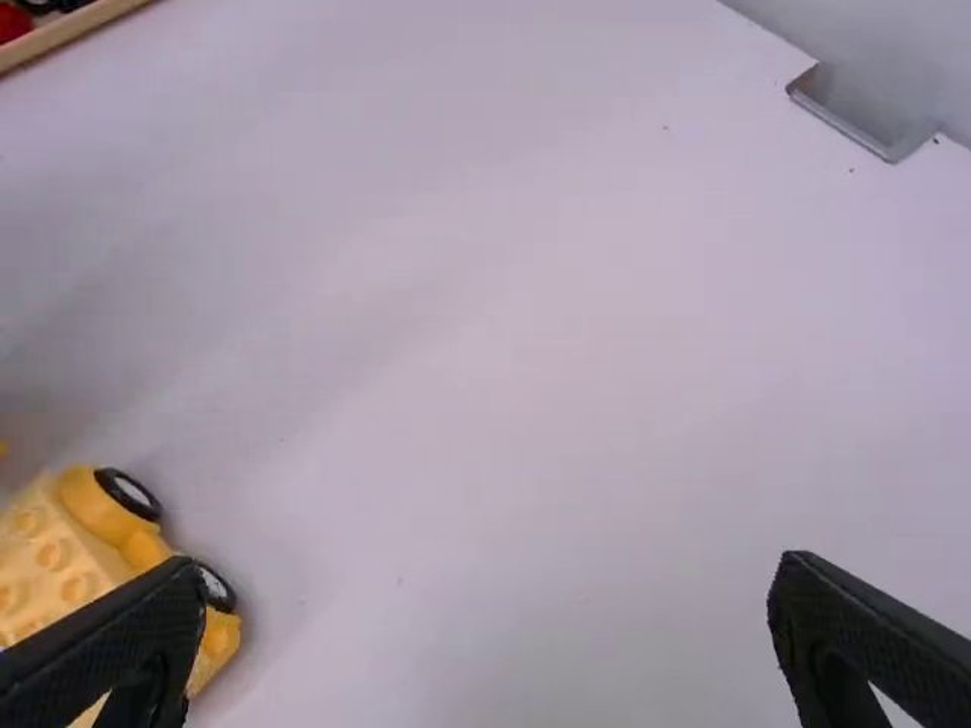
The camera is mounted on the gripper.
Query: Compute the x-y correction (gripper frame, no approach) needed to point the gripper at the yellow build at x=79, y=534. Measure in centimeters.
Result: left by 13.3; down by 5.8
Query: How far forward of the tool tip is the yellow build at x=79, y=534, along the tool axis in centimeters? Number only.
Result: 7.7
